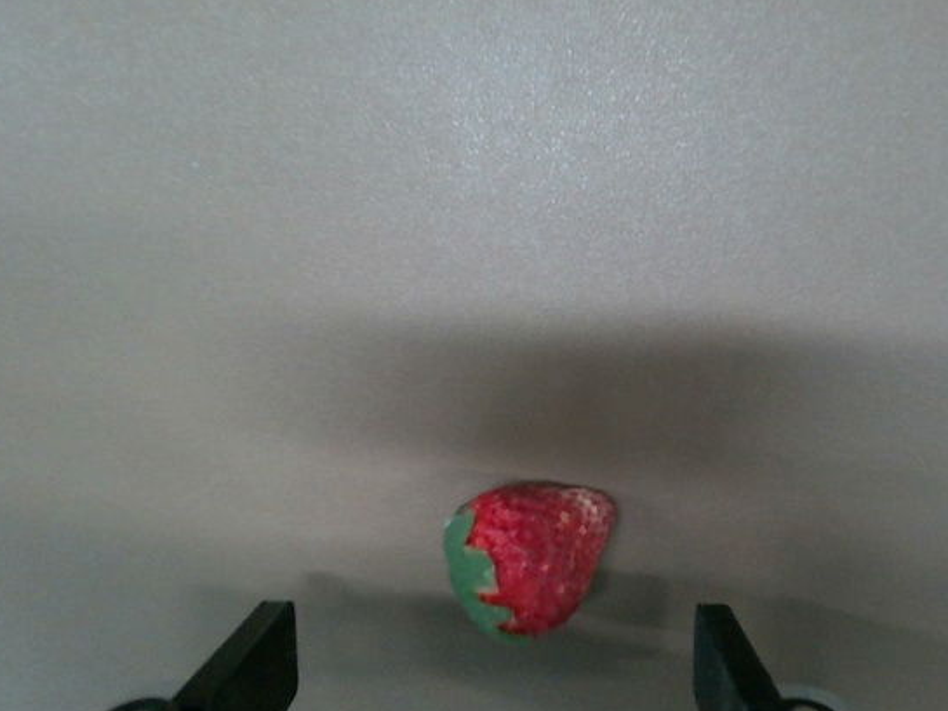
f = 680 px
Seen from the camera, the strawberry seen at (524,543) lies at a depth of 13.3 centimeters.
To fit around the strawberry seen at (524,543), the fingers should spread 3.1 centimeters.
